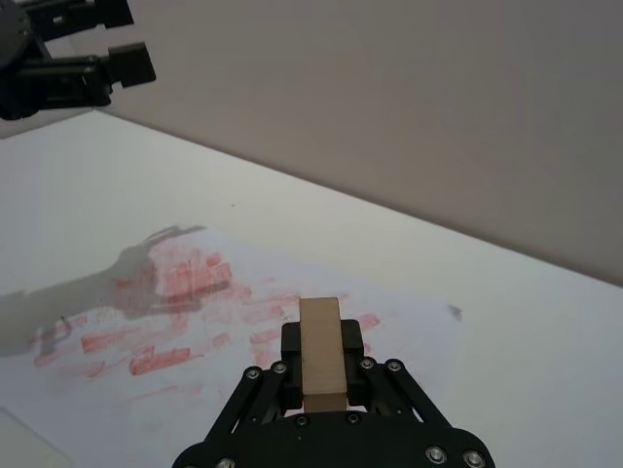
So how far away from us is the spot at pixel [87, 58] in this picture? Maybe 19.4 cm.
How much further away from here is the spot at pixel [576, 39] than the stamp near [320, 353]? by 9.6 cm
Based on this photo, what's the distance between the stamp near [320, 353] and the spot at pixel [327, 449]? Best guess: 4.9 cm.
